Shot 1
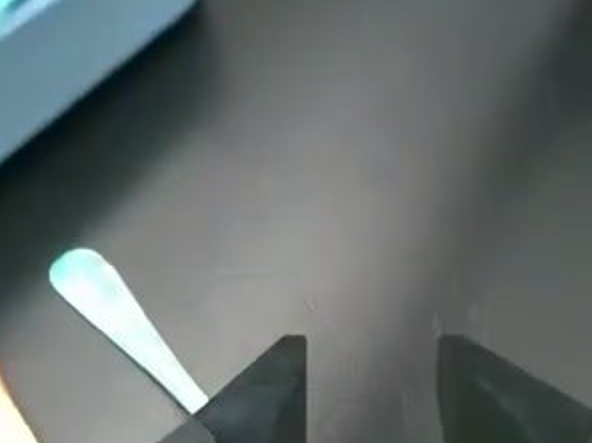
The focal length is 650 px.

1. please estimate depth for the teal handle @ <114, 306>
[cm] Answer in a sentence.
The camera is 24.1 centimeters from the teal handle @ <114, 306>.
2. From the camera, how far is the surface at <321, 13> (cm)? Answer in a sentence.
The camera is 34.7 centimeters from the surface at <321, 13>.
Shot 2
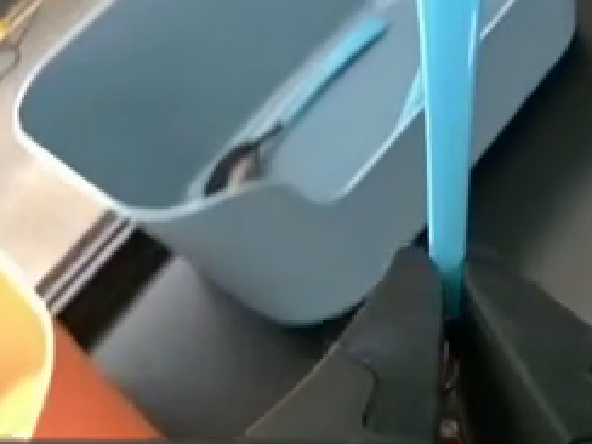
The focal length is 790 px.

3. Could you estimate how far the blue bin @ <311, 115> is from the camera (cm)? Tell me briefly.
47.3 centimeters.
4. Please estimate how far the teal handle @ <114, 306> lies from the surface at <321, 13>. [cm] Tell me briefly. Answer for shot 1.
roughly 19.5 centimeters
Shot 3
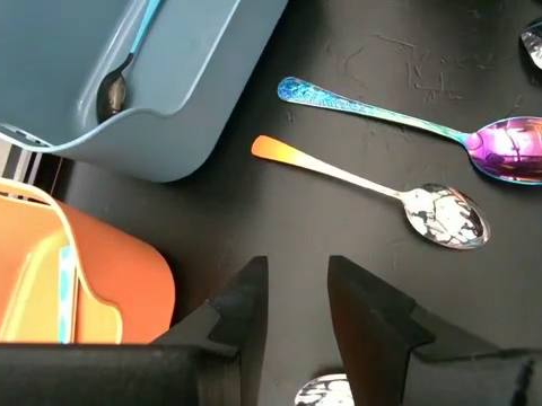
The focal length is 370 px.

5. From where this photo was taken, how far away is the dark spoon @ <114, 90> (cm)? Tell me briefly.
About 32.3 centimeters.
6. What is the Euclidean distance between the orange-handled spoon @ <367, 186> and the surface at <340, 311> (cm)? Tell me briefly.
Somewhere around 16.5 centimeters.
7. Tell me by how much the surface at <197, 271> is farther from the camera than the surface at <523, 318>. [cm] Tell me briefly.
Around 6.4 centimeters deeper.
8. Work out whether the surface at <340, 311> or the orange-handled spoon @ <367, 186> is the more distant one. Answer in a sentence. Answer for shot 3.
The orange-handled spoon @ <367, 186> is farther.
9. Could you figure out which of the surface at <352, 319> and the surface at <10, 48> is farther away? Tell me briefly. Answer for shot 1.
The surface at <352, 319>, I'd say.
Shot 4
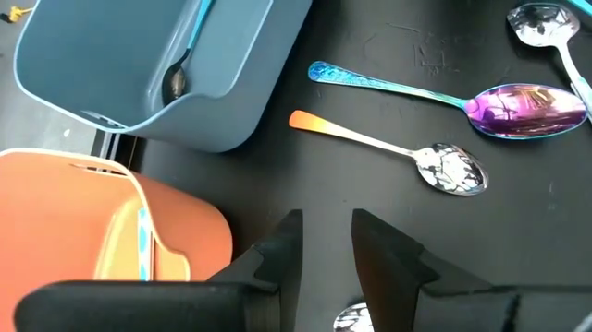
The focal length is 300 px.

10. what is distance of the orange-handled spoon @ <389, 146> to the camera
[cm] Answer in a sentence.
It's roughly 24.2 centimeters from the lens.
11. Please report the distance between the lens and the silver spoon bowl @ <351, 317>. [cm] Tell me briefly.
Around 21.4 centimeters.
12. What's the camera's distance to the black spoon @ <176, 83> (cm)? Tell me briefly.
Around 32.7 centimeters.
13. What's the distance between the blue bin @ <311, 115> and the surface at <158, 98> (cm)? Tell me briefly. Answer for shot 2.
~9.0 centimeters
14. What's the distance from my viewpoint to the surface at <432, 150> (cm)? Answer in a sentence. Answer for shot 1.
I'd say 30.8 centimeters.
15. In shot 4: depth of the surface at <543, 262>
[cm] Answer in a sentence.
I'd say 19.8 centimeters.
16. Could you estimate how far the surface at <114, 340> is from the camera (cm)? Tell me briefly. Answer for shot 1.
Approximately 23.4 centimeters.
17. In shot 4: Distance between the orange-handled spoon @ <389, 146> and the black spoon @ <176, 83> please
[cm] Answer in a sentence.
It's about 23.6 centimeters.
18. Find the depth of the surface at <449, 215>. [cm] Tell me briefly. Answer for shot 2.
Approximately 9.9 centimeters.
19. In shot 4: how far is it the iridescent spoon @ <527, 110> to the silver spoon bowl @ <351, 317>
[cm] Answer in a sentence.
I get 18.6 centimeters.
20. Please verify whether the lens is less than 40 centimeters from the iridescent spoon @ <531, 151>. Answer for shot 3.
yes
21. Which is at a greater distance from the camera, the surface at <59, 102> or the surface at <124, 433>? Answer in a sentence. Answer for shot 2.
I'd go with the surface at <59, 102>.
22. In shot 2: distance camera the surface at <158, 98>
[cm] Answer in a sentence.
It's about 44.6 centimeters away.
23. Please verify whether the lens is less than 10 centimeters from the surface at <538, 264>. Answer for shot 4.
no
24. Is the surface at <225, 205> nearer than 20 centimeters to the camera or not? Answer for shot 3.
no
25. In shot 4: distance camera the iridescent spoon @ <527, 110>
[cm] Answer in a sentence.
It's 19.7 centimeters away.
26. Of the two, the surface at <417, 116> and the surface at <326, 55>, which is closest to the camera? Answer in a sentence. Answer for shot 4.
The surface at <417, 116> is nearer the lens.
